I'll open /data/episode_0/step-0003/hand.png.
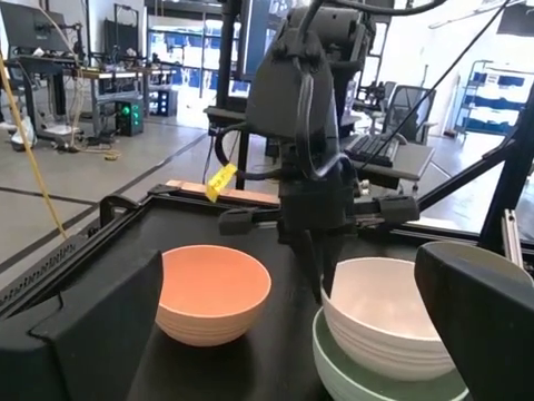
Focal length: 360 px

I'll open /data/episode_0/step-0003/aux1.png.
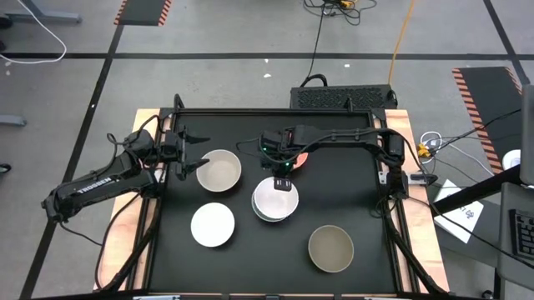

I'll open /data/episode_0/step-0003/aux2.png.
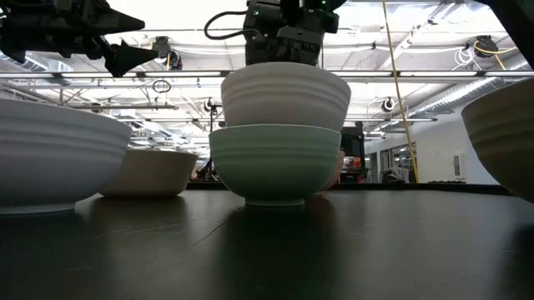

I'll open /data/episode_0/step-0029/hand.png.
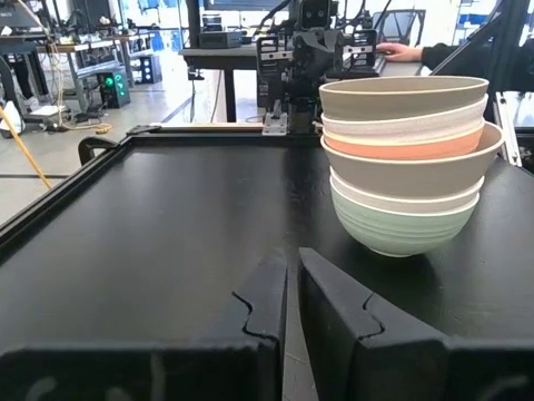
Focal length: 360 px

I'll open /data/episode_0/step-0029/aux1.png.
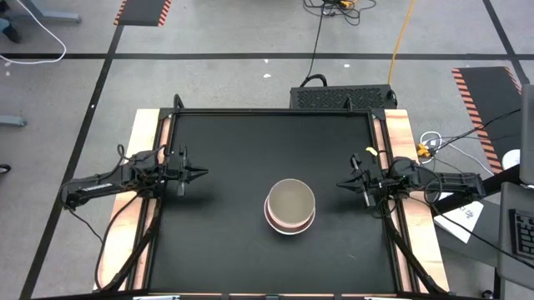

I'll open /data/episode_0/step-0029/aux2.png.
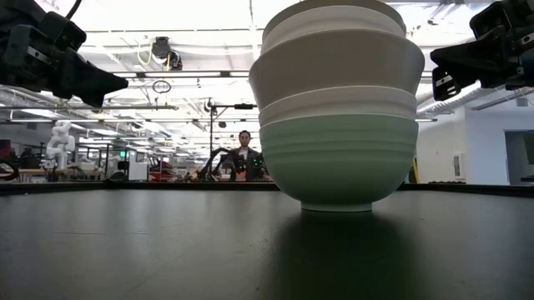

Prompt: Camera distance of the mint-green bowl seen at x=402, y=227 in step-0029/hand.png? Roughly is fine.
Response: 33 cm

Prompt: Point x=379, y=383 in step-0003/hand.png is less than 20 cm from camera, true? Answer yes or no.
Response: no

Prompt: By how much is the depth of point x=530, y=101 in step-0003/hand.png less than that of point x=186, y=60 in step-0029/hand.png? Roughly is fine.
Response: 60 cm

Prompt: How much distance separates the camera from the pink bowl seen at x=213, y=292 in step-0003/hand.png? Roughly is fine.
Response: 47 cm

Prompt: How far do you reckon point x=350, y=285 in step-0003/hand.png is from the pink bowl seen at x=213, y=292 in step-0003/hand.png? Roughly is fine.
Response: 18 cm

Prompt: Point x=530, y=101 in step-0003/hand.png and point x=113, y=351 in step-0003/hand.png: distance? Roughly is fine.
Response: 79 cm

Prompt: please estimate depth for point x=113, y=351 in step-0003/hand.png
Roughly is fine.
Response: 8 cm

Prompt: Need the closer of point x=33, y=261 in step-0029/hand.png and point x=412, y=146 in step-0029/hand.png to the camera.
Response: point x=412, y=146 in step-0029/hand.png

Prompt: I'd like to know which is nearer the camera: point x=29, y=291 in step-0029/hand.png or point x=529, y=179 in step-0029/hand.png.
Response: point x=29, y=291 in step-0029/hand.png

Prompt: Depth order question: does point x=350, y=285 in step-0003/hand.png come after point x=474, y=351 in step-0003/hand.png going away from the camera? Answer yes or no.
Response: yes

